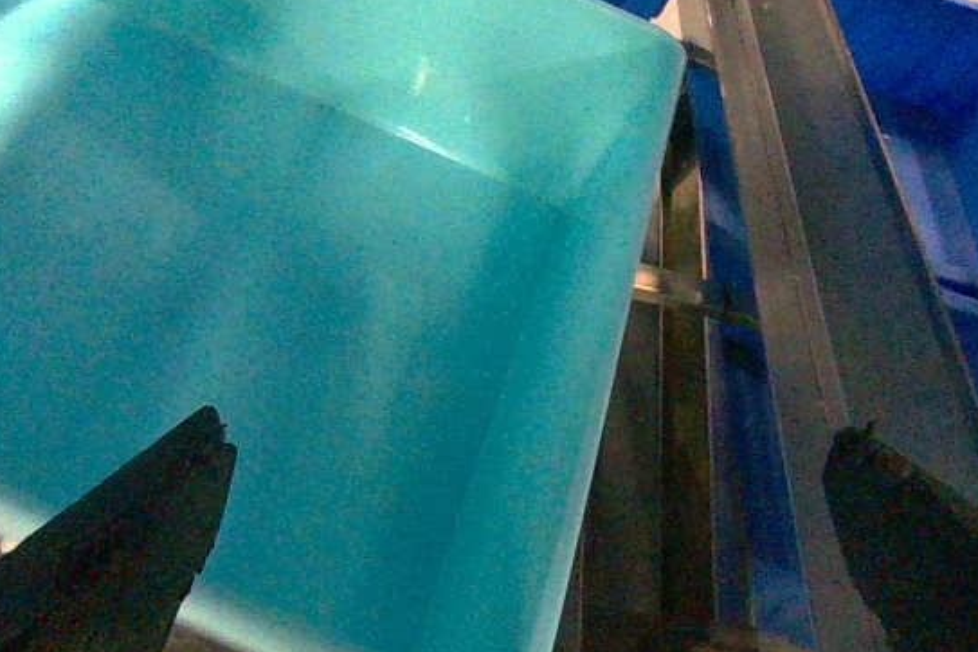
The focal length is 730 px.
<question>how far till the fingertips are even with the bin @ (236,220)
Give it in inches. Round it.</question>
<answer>Around 8 in to go.</answer>
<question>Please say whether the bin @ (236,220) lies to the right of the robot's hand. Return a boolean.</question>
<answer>False</answer>
